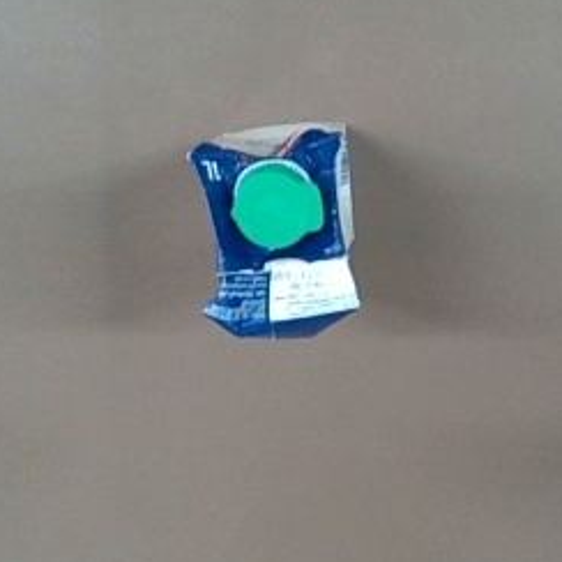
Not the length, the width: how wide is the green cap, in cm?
3.3
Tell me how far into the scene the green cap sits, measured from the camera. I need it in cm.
33.5
